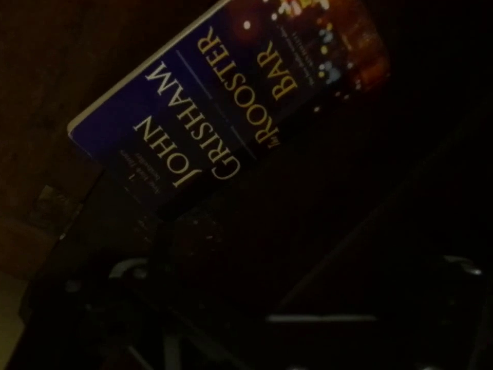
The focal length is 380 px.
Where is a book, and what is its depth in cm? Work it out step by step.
Pixel: (272, 57)
Opposite edges: (188, 27), (269, 152)
Size in pixels = sqrt((269 - 188)**2 + (152 - 27)**2) = 149 px
True size ~ 9.9 cm
Depth = focal length * true size / size in pixels = 380 * 9.9 / 149 = 25.2 cm
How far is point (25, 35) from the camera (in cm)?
24.0
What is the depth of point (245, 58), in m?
0.232
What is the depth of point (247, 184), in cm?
31.5
